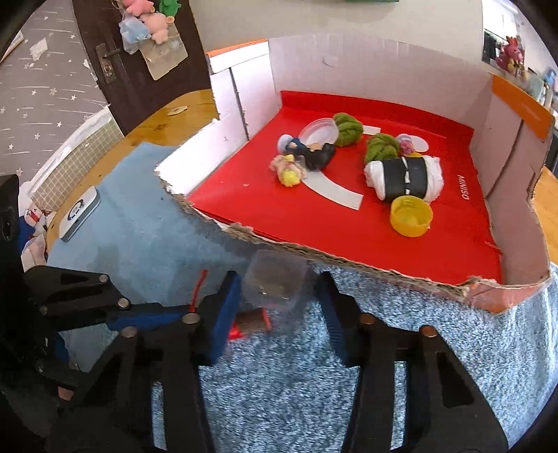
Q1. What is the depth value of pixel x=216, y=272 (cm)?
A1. 14.1 cm.

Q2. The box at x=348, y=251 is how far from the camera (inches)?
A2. 5.0 in.

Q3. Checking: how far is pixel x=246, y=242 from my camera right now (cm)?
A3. 15.2 cm.

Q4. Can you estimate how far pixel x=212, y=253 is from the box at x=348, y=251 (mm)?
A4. 95 mm.

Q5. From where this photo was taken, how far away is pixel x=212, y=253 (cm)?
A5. 15.1 cm.

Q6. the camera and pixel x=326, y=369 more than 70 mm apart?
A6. Yes.

